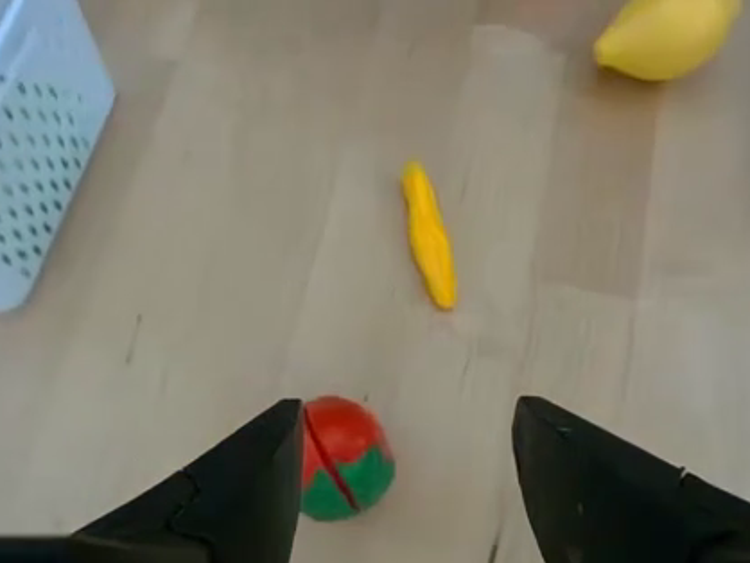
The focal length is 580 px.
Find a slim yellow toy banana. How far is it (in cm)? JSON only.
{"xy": [429, 235], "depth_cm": 24.8}
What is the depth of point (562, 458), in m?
0.079
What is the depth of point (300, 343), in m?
0.242
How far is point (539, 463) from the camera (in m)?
0.082
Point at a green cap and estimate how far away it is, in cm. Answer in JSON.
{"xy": [343, 456], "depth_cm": 19.0}
